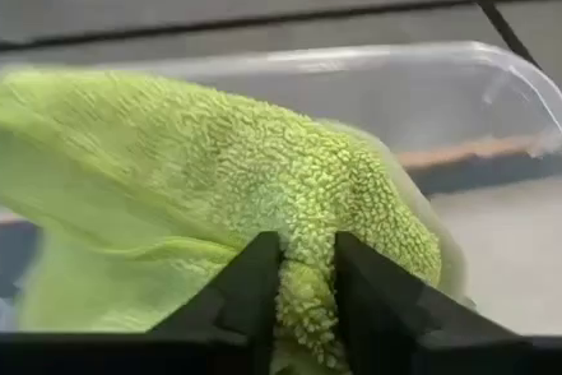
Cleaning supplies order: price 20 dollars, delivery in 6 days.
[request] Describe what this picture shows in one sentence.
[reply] A black gripper holds a fuzzy lime green cloth at a clear plastic container.
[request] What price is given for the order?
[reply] 20 dollars
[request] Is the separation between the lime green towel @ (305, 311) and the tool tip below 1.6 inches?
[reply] Yep
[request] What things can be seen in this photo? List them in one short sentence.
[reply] A lime green towel, a clear plastic container and black gripper fingers are in view.
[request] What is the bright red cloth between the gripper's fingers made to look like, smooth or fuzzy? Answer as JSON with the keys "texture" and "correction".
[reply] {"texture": "fuzzy", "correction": "The cloth is lime green, not bright red."}
